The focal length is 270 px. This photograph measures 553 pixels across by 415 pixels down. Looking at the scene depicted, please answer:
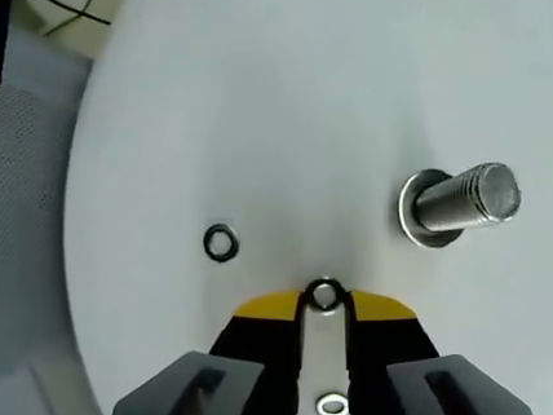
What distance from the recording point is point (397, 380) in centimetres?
5.5

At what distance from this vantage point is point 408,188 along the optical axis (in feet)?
0.371

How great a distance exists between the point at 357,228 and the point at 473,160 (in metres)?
0.078

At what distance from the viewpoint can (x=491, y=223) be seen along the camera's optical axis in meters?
0.062

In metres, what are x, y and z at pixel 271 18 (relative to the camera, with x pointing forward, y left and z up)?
(0.148, 0.007, 0.121)

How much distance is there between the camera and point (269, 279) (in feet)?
0.432

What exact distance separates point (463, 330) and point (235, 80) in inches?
7.51

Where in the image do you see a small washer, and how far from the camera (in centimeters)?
(326, 294), 12.6 centimeters

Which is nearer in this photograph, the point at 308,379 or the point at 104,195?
the point at 308,379

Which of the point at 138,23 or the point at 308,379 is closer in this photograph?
the point at 308,379

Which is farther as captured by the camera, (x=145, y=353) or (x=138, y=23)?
(x=138, y=23)

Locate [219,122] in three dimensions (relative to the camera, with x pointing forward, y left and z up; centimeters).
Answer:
(14.4, 3.3, 4.6)

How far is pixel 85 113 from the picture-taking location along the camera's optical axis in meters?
0.162

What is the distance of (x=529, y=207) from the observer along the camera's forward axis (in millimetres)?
113

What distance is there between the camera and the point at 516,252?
0.112 meters

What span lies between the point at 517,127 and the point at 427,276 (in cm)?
11.4

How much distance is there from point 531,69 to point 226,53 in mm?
225

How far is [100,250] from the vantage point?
147mm
